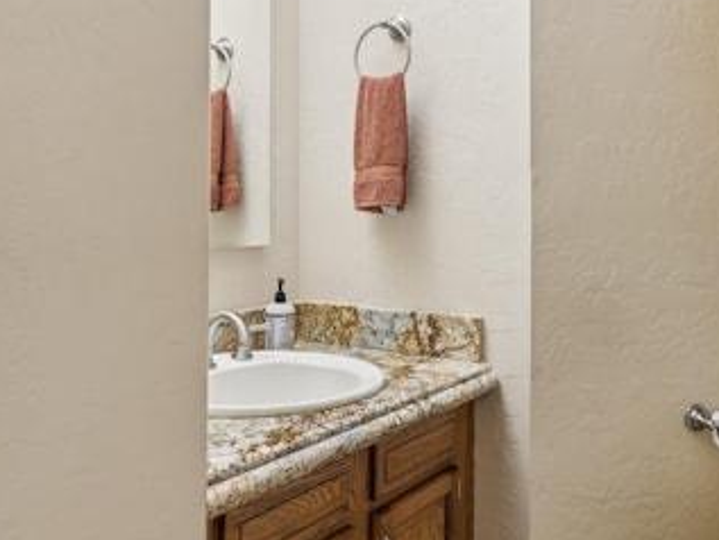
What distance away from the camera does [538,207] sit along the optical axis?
5.95 ft

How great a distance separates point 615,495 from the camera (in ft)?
6.36

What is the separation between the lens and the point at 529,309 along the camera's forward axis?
1.83 meters

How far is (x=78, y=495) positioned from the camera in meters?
0.89

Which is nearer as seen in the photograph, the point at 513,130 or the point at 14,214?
the point at 14,214

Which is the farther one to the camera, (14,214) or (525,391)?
(525,391)

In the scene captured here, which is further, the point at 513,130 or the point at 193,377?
the point at 513,130

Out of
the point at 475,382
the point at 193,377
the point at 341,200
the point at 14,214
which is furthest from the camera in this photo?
the point at 341,200

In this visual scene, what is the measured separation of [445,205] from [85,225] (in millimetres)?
1203

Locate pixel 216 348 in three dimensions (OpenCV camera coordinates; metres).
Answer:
(-0.32, 0.18, 2.02)

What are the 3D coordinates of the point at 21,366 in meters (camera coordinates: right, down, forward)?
(-0.31, 0.09, 0.84)

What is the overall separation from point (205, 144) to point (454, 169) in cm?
105

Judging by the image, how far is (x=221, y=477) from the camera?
1.20 m

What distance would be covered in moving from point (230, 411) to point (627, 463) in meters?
1.00

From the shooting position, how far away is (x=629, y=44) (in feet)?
6.05

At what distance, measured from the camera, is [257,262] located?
7.02 ft

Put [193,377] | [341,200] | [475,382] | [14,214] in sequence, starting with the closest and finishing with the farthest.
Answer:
[14,214] < [193,377] < [475,382] < [341,200]

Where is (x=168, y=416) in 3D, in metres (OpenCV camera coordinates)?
(-0.20, 0.16, 0.97)

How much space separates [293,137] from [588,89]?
790 mm

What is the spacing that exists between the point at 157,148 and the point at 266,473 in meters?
0.55

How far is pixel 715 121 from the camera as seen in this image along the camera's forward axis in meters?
1.89

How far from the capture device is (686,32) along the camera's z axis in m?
1.87

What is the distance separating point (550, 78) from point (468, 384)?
0.70 metres
